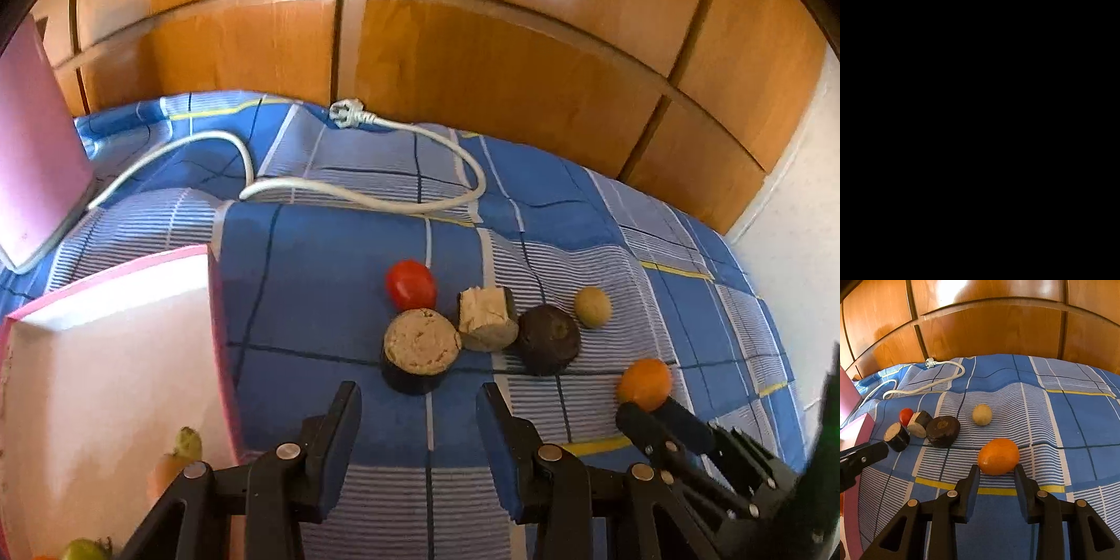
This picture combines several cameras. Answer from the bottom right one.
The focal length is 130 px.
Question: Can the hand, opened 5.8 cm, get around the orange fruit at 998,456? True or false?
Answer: true

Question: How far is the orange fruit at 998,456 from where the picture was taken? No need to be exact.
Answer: 11 cm

